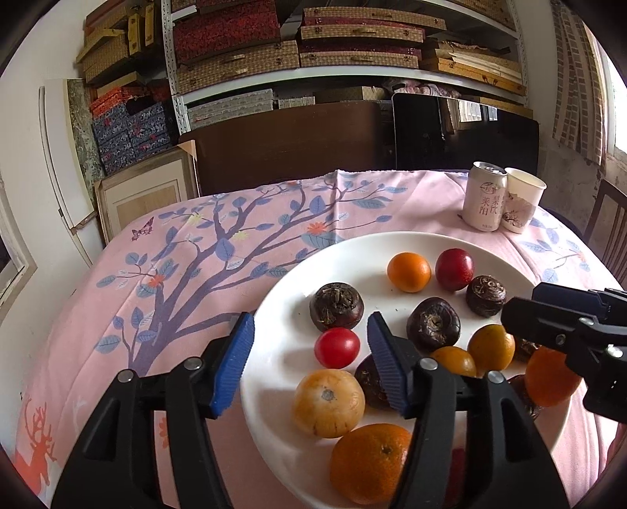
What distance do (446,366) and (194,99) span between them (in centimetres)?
117.0

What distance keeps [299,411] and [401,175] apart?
0.459 metres

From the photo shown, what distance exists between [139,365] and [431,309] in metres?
0.260

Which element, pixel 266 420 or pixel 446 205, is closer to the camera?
pixel 266 420

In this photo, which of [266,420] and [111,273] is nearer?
[266,420]

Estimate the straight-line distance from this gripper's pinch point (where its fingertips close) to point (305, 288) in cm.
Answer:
7.4

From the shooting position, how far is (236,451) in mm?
115

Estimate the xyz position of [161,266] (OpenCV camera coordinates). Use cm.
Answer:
(-20.9, 1.2, 29.3)

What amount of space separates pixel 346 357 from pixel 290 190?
33.8 cm

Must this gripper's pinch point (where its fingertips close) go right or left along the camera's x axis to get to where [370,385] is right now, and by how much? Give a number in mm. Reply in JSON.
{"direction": "right", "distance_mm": 36}

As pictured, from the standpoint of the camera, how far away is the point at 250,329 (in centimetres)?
11.4

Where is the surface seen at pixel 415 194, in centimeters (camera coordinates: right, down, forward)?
(18.0, -10.8, 37.5)

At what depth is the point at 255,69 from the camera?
29.06 inches

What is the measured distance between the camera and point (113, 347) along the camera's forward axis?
0.597 ft

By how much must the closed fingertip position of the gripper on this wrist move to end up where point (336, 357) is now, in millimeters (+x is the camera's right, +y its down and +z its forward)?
(17, 30, 15)

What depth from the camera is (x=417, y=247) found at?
0.230 metres

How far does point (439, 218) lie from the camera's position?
31.2 cm

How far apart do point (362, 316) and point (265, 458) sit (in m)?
0.135

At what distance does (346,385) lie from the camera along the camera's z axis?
0.117 meters

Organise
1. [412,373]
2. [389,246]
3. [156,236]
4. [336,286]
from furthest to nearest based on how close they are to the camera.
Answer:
[156,236] > [389,246] > [336,286] > [412,373]

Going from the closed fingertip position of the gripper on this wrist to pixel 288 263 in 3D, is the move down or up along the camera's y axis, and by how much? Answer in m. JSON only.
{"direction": "up", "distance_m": 0.028}

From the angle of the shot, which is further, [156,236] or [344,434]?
[156,236]

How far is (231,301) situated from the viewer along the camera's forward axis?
0.229 metres

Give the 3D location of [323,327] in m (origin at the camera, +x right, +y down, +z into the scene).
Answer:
(0.010, 0.052, 0.175)

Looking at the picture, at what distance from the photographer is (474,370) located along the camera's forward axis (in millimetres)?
110

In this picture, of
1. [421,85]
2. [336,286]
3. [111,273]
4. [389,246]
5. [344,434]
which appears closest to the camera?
[344,434]

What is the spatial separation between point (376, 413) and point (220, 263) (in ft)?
0.778
